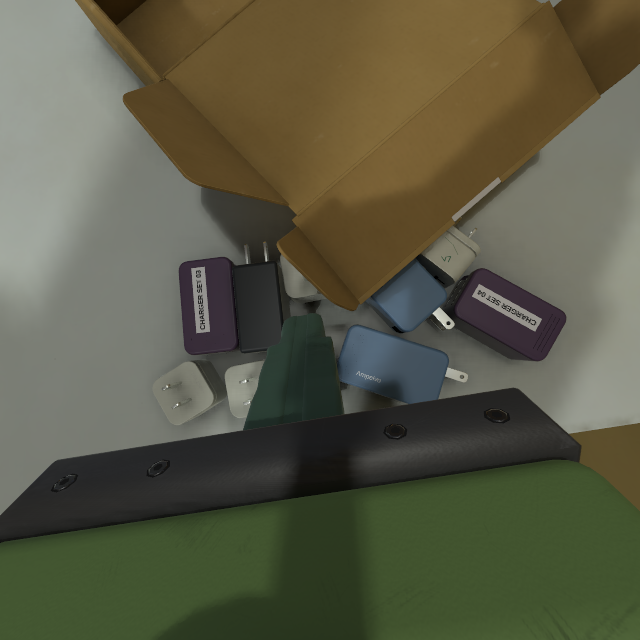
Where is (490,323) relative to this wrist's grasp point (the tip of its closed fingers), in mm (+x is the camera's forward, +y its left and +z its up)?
(14, -113, 6)

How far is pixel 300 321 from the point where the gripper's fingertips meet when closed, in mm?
16

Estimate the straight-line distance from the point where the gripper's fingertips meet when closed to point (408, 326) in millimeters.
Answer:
66

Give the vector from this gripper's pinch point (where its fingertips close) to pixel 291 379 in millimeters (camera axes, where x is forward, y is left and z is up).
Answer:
(-70, 2, -13)

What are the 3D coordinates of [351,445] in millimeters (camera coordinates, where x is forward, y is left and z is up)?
(65, -6, -25)

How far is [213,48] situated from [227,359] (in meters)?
0.195

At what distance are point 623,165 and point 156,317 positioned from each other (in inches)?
14.20

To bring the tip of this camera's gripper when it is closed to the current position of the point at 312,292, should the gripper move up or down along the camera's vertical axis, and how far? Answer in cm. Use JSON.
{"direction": "up", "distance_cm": 2.6}

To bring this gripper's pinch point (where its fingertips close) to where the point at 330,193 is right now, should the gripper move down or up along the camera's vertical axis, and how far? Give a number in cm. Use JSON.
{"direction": "up", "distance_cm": 6.9}

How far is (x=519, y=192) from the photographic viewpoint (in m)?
0.236

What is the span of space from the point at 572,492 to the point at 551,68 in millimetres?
205

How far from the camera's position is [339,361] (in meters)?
0.202

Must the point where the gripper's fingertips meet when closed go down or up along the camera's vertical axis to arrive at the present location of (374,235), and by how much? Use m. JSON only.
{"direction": "up", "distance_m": 0.050}

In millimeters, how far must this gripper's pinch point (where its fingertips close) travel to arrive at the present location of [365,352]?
42

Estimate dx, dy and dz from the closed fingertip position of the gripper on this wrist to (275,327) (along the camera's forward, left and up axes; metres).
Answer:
(0.011, 0.019, 0.004)

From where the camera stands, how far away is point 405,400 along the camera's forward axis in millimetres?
198

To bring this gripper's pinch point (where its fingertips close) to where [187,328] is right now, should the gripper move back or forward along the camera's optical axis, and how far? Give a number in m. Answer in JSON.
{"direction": "forward", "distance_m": 0.024}

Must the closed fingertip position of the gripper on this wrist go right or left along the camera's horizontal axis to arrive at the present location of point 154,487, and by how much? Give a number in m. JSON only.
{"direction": "left", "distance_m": 0.024}

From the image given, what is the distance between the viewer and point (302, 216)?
0.507 ft

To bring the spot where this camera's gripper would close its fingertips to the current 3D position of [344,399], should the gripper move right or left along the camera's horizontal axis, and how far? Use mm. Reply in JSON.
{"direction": "right", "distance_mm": 26}
